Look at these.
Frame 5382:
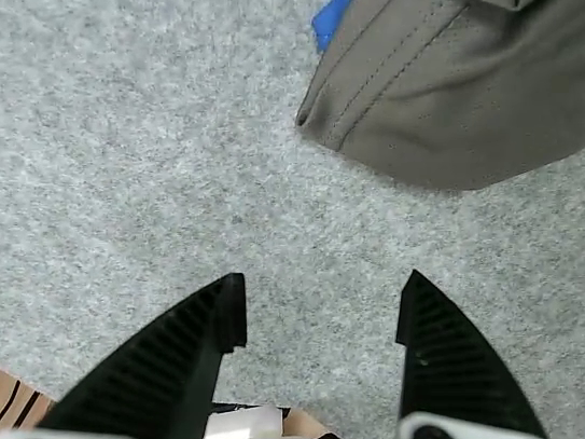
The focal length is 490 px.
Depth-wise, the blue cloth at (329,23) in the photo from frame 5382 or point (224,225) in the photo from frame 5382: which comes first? blue cloth at (329,23) in the photo from frame 5382
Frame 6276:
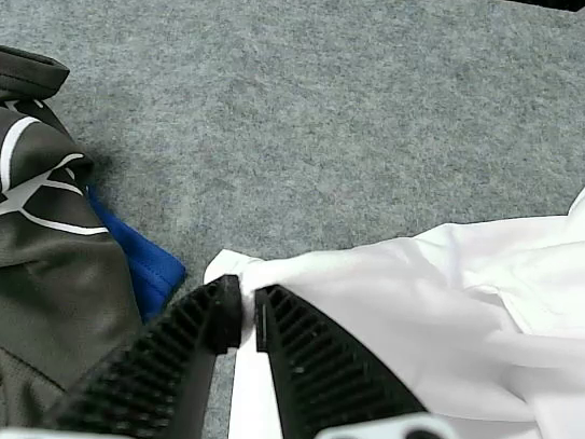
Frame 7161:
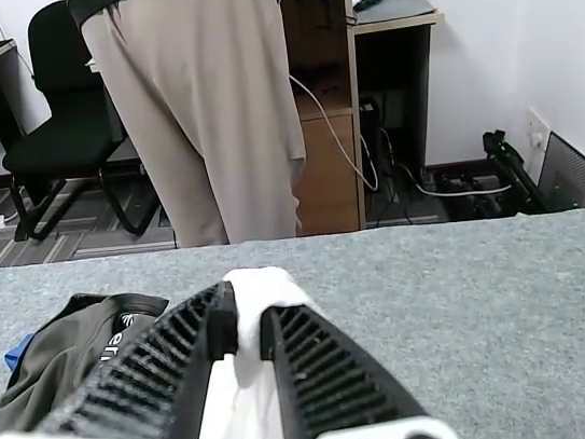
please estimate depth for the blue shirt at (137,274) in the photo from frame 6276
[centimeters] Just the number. 24.9
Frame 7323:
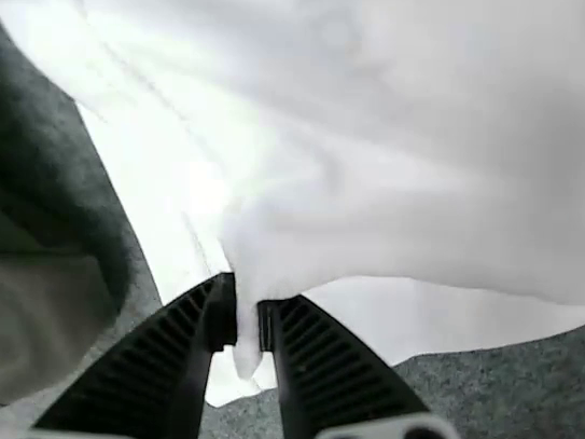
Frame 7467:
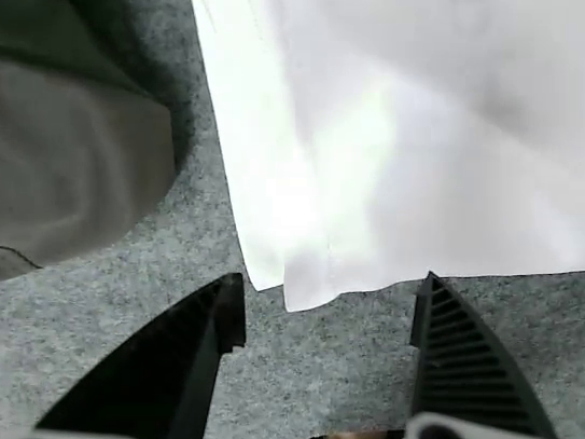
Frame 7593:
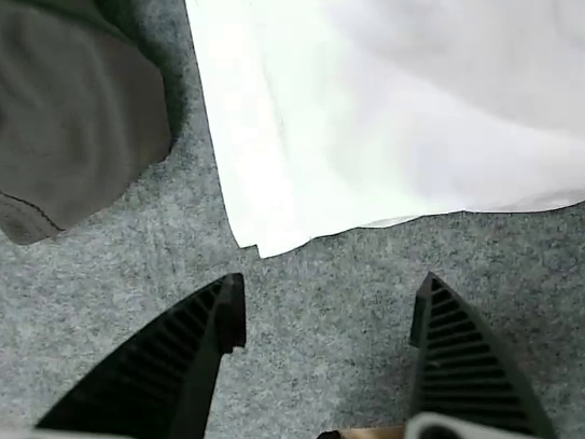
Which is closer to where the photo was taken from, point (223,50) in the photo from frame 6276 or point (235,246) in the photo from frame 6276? point (235,246) in the photo from frame 6276
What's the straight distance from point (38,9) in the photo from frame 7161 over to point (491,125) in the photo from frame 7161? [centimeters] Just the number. 184.3
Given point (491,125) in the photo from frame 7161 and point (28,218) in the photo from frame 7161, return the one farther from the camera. point (28,218) in the photo from frame 7161
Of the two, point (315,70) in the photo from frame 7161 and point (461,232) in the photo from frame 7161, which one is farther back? point (315,70) in the photo from frame 7161
